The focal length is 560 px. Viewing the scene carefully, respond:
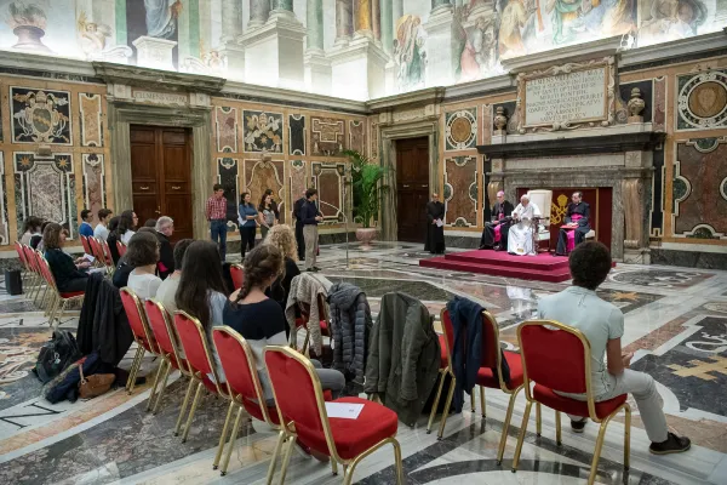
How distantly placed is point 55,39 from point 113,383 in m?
8.63

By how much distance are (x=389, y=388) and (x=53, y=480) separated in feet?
5.87

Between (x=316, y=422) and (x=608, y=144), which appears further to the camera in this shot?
(x=608, y=144)

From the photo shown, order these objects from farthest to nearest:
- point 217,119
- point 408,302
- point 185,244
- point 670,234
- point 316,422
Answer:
point 217,119
point 670,234
point 185,244
point 408,302
point 316,422

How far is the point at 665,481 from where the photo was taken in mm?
2658

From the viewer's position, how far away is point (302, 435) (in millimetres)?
2416

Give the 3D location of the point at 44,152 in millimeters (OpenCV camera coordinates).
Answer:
(-5613, -1587, 9859)

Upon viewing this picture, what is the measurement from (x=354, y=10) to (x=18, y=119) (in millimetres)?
8659

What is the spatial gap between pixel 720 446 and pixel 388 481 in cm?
182

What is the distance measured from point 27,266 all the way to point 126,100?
4.34 m

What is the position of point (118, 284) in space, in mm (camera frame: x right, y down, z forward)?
(-1934, 330, 4422)

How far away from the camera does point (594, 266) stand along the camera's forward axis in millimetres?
2619

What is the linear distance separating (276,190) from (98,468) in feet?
34.0

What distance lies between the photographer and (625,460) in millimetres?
2787

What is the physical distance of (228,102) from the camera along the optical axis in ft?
39.4

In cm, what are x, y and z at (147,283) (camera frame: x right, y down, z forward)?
(-155, 29, 403)

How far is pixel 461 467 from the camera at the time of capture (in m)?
2.85

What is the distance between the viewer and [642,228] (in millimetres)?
9930

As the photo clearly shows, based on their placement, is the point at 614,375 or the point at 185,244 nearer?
the point at 614,375

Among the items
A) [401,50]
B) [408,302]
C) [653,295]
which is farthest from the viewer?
[401,50]

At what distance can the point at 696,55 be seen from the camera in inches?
360

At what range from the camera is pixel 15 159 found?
31.5ft

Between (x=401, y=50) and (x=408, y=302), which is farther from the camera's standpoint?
(x=401, y=50)
